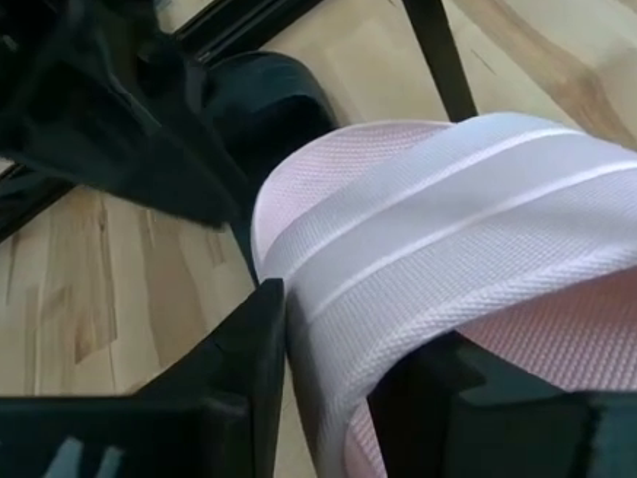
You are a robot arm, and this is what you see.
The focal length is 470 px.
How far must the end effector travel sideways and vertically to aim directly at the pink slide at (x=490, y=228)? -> 1.0 inches right and 1.0 inches up.
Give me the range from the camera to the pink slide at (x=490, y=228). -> ~3.3 inches.
